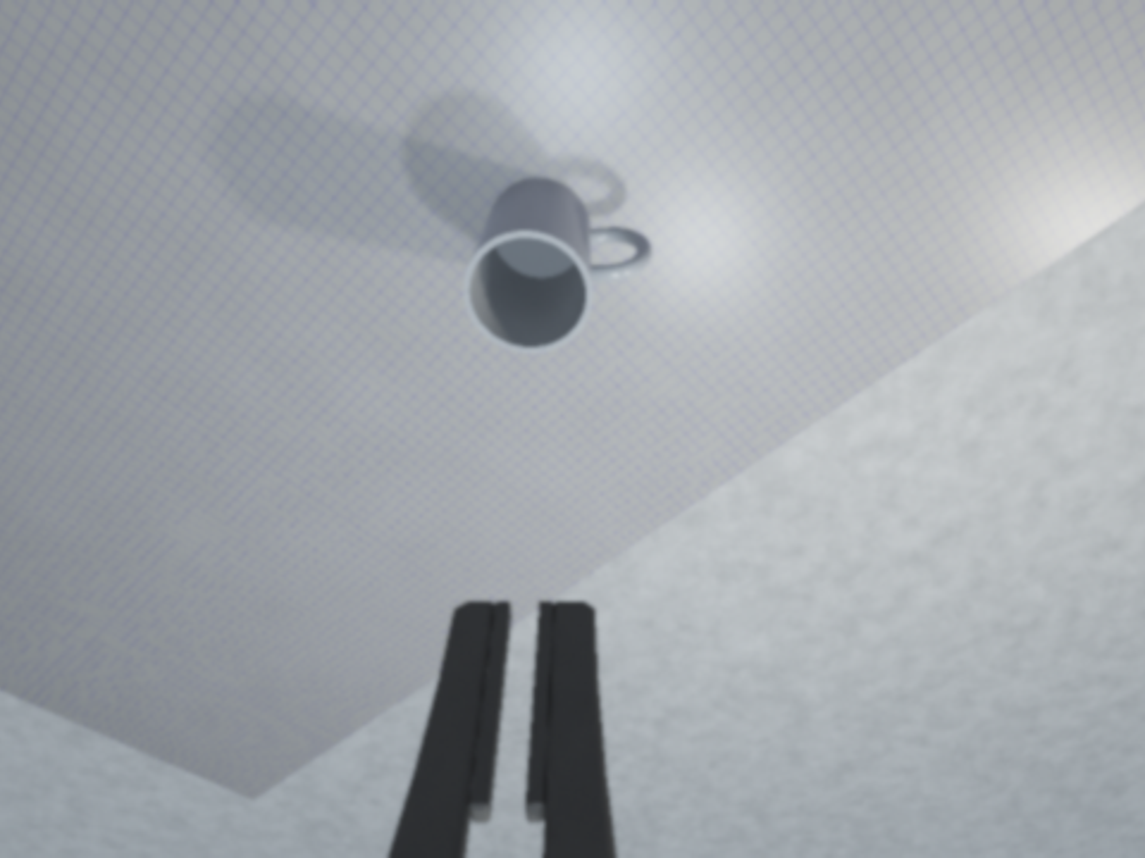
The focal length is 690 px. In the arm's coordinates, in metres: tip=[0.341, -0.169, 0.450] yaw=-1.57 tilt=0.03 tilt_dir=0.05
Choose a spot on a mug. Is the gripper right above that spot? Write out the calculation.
Mug: pixel (535, 272)
Going straight down, the gripper lands at: (570, 132)
Offset right in the image ≈ -0.025 m
Offset up in the image ≈ -0.090 m
Image right, in the arm's axes = (cos(yaw), sin(yaw)) = (cos(-1.57), sin(-1.57)) = (0.001, -1.000)
Image up, in the arm's axes = (-sin(yaw), cos(yaw)) = (1.000, 0.001)
Move = offset right × image right + offset up × image up = -0.025 × (0.001, -1.000) + (-0.090) × (1.000, 0.001) = (-0.090, 0.025) m
Target = tip + move = (0.341, -0.169) + (-0.090, 0.025) = (0.251, -0.144) m
Length of the move = √((-0.090)² + 0.025²) = 0.093 m
Lined up (within 0.02 m)? 0.093 ≥ 0.02, so no
